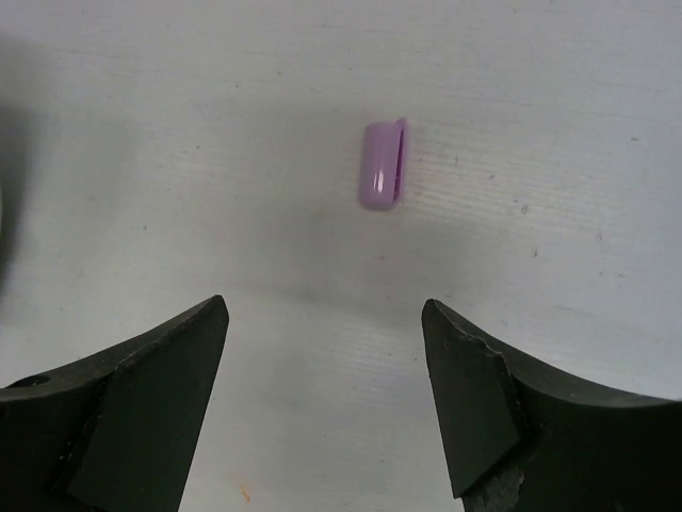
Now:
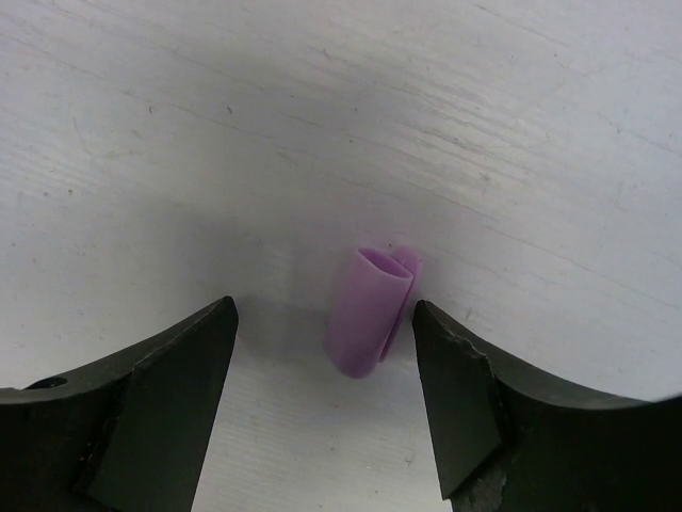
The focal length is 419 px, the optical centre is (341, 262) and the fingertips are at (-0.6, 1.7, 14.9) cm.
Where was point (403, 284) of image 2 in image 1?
[397, 134]
